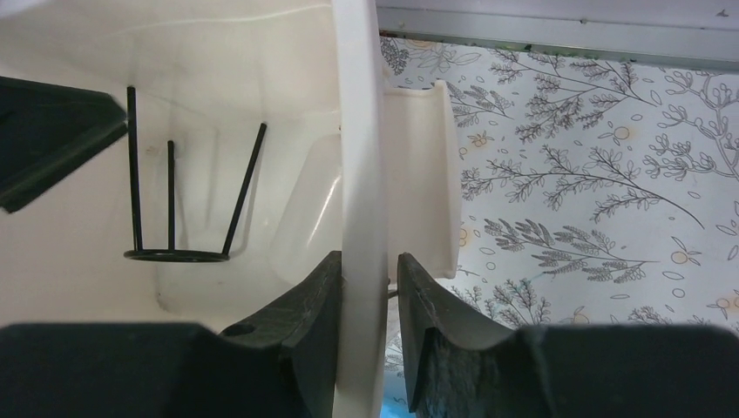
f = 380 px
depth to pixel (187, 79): 11 inches
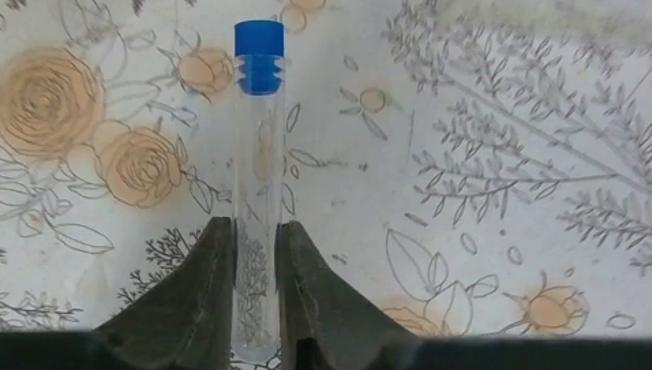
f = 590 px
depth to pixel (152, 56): 8 inches
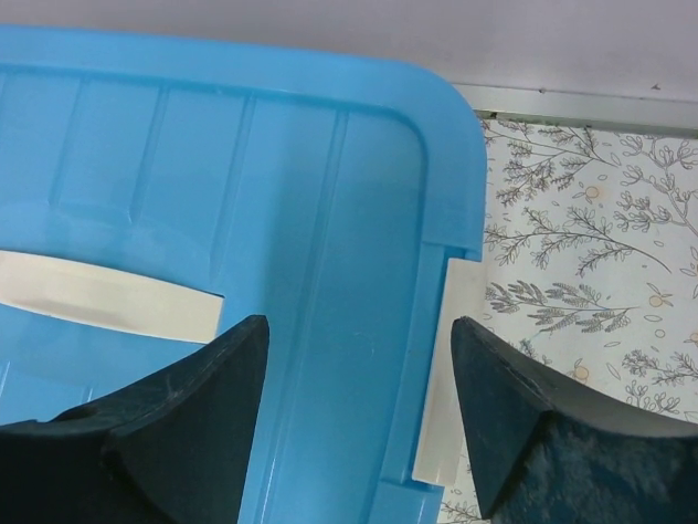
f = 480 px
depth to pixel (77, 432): 2 inches
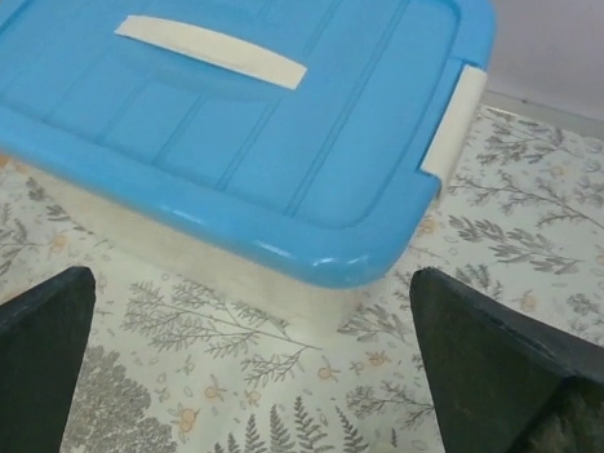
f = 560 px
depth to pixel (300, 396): 17 inches
